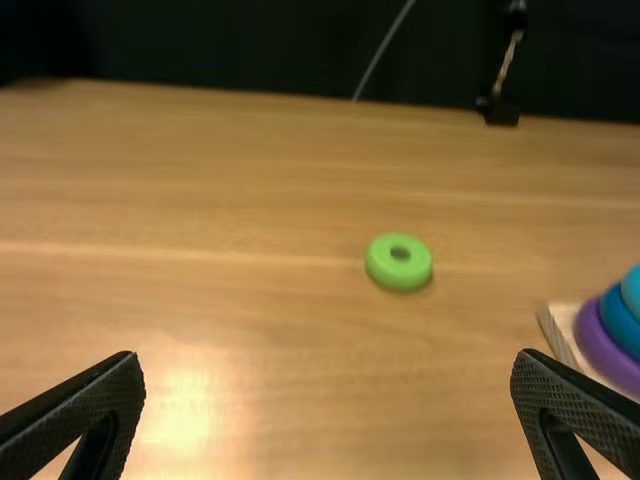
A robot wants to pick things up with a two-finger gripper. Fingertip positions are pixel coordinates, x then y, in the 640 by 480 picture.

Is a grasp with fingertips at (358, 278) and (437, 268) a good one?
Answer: Yes

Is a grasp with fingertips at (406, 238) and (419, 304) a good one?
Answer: Yes

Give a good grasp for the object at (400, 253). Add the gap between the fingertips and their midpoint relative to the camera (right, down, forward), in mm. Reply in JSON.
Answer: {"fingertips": [[353, 255], [443, 281]], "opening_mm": 73, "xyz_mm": [58, 24, 311]}

